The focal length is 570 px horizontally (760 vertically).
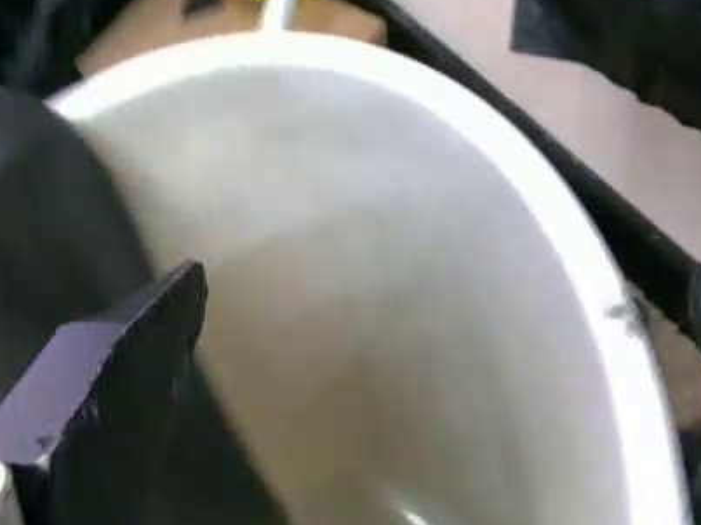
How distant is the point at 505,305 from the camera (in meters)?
0.193

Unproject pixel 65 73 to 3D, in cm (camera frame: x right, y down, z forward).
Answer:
(-30.9, -15.3, 63.0)

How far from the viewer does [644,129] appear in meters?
0.360

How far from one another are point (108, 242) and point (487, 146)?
0.132 meters

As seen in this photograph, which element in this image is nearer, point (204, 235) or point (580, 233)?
point (580, 233)

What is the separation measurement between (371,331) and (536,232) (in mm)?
111

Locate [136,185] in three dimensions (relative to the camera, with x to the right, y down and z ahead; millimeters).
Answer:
(-87, -23, 235)

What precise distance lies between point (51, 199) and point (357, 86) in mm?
107

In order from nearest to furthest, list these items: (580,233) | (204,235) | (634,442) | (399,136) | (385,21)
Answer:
(634,442), (580,233), (399,136), (204,235), (385,21)

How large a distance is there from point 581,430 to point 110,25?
641 millimetres

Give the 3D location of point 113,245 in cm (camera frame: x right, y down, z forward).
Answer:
(-8.3, -0.4, 20.2)

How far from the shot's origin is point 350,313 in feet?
0.856

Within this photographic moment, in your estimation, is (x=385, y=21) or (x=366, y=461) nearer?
(x=366, y=461)

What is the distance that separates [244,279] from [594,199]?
0.953 feet

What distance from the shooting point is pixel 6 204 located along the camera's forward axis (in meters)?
0.183

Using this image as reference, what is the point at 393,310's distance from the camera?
24.9 cm

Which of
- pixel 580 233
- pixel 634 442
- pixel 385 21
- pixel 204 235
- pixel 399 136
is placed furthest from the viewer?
pixel 385 21

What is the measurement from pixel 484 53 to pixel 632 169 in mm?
144

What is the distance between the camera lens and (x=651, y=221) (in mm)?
389

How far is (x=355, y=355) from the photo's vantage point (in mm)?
270

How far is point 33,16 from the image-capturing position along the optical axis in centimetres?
62.4

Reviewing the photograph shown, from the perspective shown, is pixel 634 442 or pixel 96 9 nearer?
pixel 634 442

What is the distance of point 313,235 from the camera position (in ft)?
0.817
